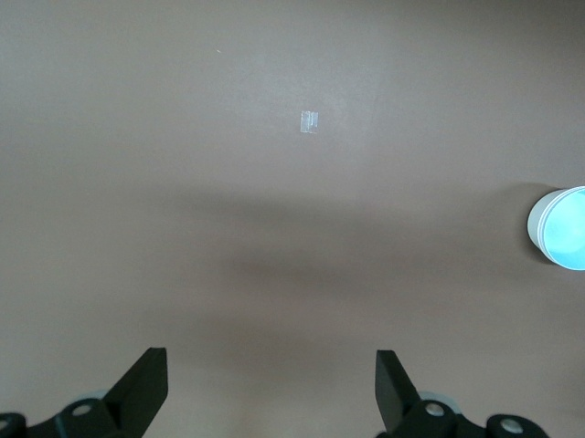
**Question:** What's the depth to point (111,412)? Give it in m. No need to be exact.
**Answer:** Point (111,412) sits about 0.11 metres away.

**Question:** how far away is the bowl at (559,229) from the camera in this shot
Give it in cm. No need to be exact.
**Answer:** I'd estimate 52 centimetres.

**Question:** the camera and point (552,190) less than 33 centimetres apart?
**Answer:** No.

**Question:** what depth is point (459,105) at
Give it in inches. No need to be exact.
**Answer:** Close to 20 inches.

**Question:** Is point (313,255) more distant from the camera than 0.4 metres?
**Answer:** Yes.

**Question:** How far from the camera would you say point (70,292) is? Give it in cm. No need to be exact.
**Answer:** Depth: 58 centimetres.

